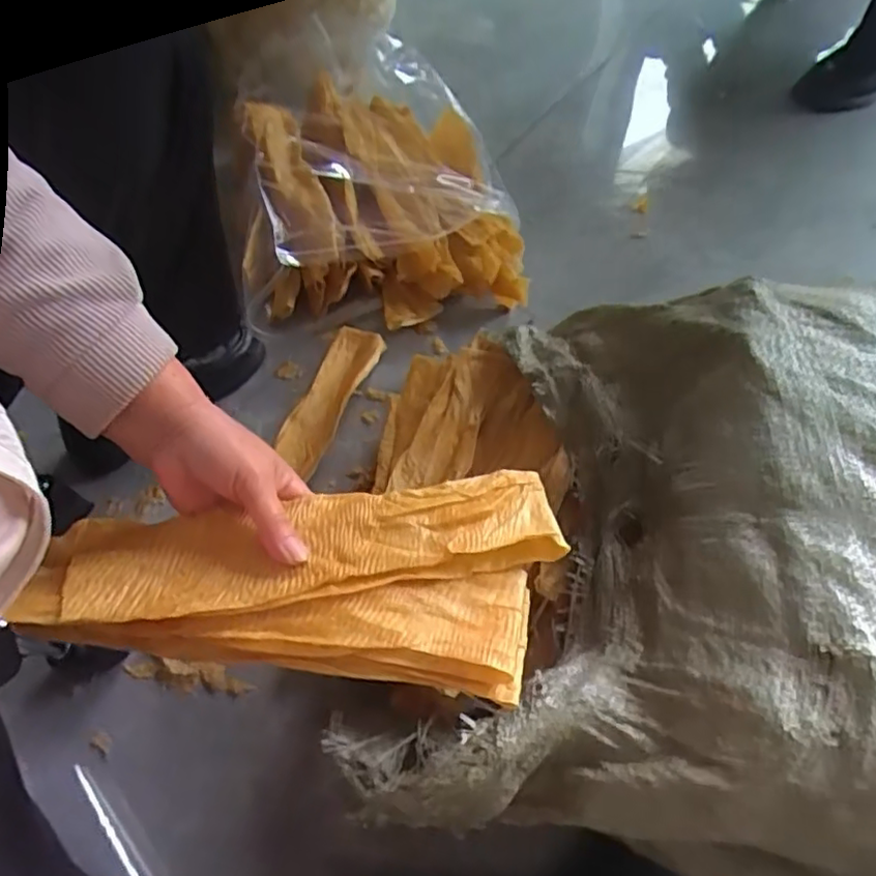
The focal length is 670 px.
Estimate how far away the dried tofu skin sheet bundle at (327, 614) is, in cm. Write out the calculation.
Endpoints: (49, 544), (528, 611)
Real size ≈ 29.4 cm
Size in the image = √((528 - 49)² + (611 - 544)²) = 484 px
Distance from the camera = focal length × real size / size in the image = 670 × 29.4 / 484 = 40.7 cm
